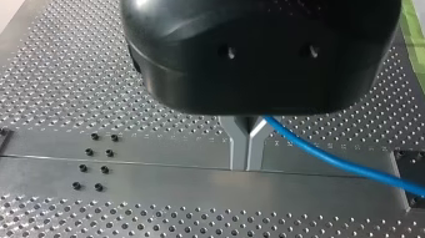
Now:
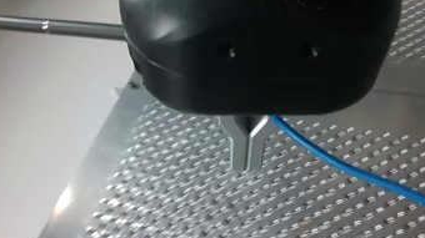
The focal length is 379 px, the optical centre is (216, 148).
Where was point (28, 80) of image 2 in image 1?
out of view
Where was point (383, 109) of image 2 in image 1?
[154, 181]
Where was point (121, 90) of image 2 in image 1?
out of view
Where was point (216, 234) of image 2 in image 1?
out of view
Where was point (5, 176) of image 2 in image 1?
out of view
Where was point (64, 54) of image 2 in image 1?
out of view
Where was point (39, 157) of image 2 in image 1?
out of view
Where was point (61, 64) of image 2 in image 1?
out of view
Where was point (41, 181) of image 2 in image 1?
out of view
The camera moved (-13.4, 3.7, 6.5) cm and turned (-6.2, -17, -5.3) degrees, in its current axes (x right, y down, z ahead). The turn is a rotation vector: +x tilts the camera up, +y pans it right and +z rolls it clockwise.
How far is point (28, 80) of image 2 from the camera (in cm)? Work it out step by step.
Match in image 1: out of view, so can't triangulate
Depth ≈ 64.7 cm
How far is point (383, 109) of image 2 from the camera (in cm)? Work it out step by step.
Match in image 1: (154, 181)
Lens distortion: small
With the camera's turn undone = (154, 181) rotated by (6.2, 17, 5.3) degrees = (266, 139)
Parallax in x = 266 - 383 = -117 px
Pixels from centre = 266 - 216 = 50 px
Depth = (focal length · move right - pixels from centre · move ahead) / parallax = (379 · (-13.4) - 50 · 6.5) / (-117) = (-5078.6 - 325) / (-117) = -5403.6 / (-117) = 46.2 cm
